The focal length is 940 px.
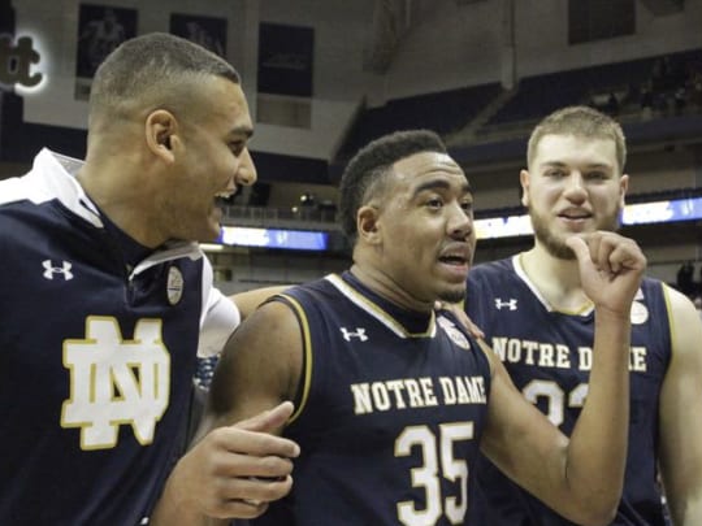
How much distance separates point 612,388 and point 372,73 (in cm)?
2871

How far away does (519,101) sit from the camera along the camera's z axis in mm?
26995

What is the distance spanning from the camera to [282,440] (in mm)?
1802

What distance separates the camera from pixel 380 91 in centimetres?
3033

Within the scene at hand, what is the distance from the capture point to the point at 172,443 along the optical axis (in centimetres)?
218

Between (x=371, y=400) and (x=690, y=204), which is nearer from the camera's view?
(x=371, y=400)

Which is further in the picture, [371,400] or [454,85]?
[454,85]

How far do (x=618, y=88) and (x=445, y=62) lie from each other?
5962 mm

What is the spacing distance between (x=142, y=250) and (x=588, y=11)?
26851 millimetres

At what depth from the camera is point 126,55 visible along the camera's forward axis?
7.20 feet

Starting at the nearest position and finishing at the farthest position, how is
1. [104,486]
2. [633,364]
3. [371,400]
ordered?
[104,486]
[371,400]
[633,364]

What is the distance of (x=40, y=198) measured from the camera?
2.06 meters

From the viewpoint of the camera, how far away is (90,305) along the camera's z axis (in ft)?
6.60

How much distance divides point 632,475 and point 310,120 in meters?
27.5

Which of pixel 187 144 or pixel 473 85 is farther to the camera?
pixel 473 85

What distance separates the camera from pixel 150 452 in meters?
2.08

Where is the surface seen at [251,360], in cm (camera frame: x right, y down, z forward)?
(-24, 24, 226)

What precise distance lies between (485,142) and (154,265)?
24.3m

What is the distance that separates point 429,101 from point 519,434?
1063 inches

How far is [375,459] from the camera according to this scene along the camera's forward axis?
92.5 inches

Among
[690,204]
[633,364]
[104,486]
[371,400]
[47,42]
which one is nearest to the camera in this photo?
[104,486]

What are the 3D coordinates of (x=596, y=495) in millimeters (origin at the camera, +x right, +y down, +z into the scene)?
(656, 624, 2542)

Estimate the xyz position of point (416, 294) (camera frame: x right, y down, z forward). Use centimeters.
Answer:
(18, 9, 260)
